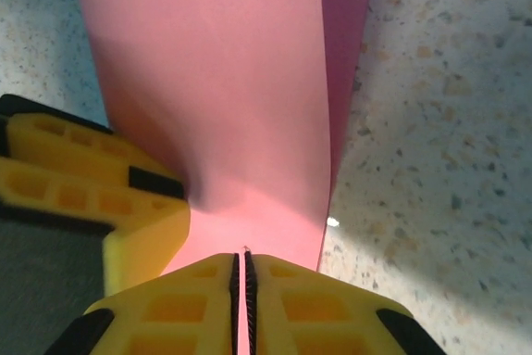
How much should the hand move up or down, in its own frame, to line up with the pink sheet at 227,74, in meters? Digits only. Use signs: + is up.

0.040

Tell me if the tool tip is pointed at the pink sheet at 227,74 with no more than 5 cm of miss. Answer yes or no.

yes

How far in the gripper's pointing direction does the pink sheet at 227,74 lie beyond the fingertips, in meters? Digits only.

0.041

